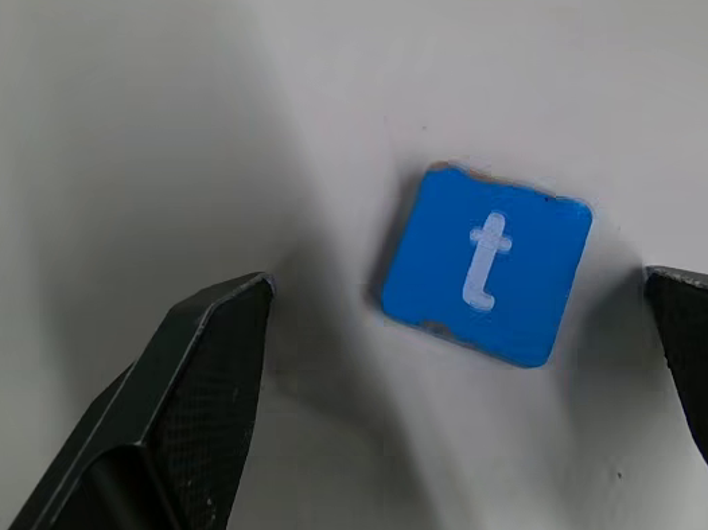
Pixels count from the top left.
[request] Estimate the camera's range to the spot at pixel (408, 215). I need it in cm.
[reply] 11.3
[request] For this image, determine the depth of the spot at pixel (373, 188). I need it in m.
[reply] 0.115
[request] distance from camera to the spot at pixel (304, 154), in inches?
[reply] 4.7
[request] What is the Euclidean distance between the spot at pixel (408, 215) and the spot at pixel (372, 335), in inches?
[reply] 1.0
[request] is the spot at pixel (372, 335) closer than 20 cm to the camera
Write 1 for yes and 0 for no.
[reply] 1
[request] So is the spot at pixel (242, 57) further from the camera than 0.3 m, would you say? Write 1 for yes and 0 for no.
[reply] 0
